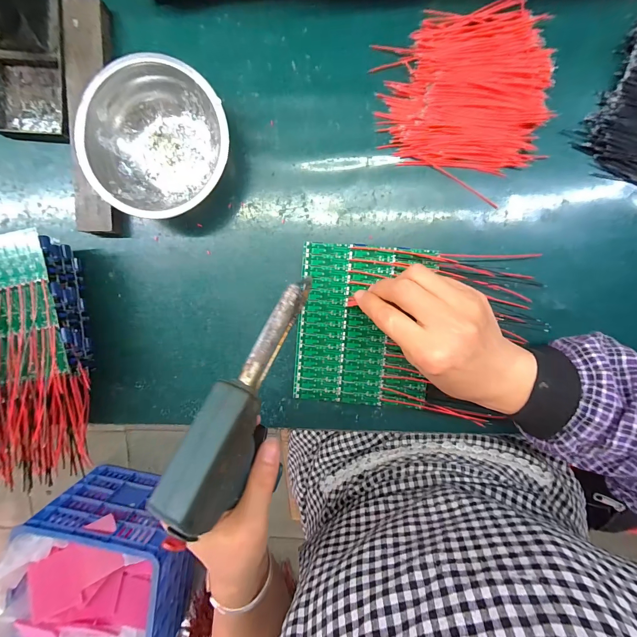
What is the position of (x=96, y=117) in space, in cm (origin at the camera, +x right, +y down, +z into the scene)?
(-19.2, -17.4, 26.8)

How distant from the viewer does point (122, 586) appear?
2.785 feet

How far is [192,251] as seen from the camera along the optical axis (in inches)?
12.14

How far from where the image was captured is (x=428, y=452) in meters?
0.36

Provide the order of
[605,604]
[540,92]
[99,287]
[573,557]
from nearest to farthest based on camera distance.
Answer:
1. [605,604]
2. [573,557]
3. [540,92]
4. [99,287]

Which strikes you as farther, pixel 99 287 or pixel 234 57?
pixel 99 287

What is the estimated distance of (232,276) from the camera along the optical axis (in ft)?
1.01

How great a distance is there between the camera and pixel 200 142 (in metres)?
0.30

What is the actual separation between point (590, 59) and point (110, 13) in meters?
0.43

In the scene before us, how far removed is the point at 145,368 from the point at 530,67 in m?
0.45

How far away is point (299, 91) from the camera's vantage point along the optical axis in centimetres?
28.9

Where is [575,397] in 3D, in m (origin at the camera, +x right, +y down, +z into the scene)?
(0.194, 0.060, 0.234)

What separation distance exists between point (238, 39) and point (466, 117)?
0.722 feet

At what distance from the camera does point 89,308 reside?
319 millimetres

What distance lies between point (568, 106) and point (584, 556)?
353 mm

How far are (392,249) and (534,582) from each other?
9.86 inches

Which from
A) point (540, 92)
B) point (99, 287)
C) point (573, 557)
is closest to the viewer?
point (573, 557)

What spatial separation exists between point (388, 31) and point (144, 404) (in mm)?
432

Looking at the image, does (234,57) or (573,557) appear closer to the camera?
(573,557)

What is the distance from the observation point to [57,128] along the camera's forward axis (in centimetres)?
29.2

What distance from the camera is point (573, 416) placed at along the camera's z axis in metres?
0.23

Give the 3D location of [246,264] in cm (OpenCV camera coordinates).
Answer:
(-7.1, -5.4, 30.7)

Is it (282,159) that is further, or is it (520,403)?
(282,159)
